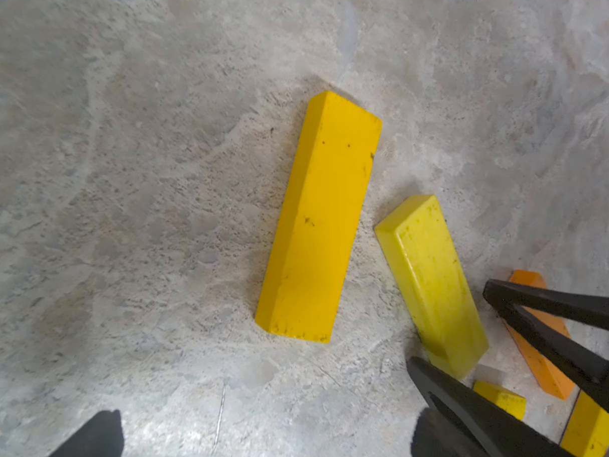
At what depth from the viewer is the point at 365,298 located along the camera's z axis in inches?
6.31

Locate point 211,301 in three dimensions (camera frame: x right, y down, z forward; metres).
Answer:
(-0.036, 0.026, 0.123)

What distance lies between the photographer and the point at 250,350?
13.2 cm

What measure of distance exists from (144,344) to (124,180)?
0.053 meters

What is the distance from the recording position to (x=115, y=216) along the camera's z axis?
105mm

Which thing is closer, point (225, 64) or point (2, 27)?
point (2, 27)

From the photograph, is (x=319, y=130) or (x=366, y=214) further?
(x=366, y=214)

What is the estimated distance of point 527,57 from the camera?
0.209 meters

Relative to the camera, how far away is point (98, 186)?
0.333ft

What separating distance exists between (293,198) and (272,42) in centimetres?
5.7

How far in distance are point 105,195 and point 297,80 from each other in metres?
0.083

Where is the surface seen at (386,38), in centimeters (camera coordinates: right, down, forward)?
(3.6, -8.0, 15.7)

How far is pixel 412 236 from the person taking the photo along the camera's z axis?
6.06 inches

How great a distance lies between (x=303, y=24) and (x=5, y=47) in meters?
0.101

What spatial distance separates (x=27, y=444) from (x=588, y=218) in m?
0.331

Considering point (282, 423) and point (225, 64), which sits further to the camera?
point (282, 423)

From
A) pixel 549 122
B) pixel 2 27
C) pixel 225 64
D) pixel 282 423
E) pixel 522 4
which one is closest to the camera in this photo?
pixel 2 27

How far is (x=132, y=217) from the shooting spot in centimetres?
10.7

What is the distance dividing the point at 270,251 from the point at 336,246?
0.026 metres

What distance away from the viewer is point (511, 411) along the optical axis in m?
0.201

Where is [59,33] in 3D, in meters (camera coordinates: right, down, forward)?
(-0.074, -0.055, 0.093)

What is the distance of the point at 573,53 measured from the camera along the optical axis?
232mm

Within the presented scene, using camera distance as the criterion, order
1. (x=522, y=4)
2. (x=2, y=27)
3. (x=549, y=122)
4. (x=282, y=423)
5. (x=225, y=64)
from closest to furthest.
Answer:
(x=2, y=27) → (x=225, y=64) → (x=282, y=423) → (x=522, y=4) → (x=549, y=122)
